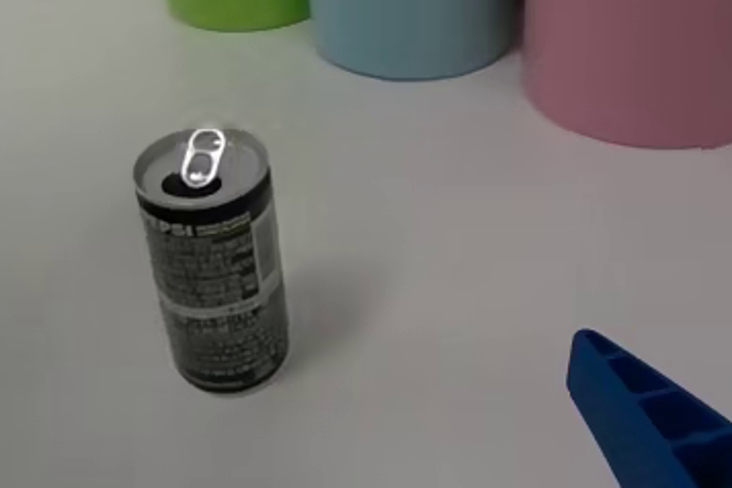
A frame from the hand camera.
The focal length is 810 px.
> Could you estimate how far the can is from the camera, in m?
0.301
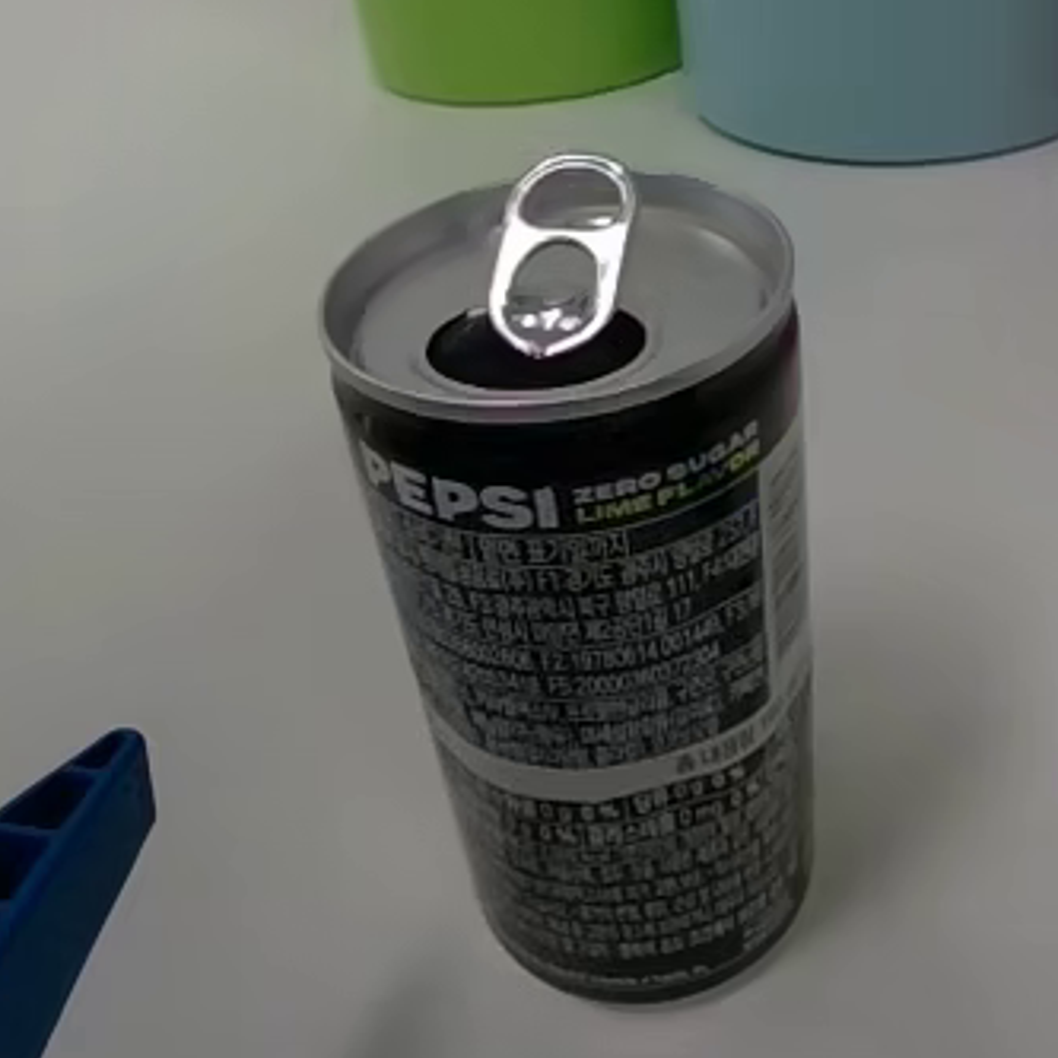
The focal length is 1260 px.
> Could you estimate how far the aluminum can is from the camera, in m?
0.127
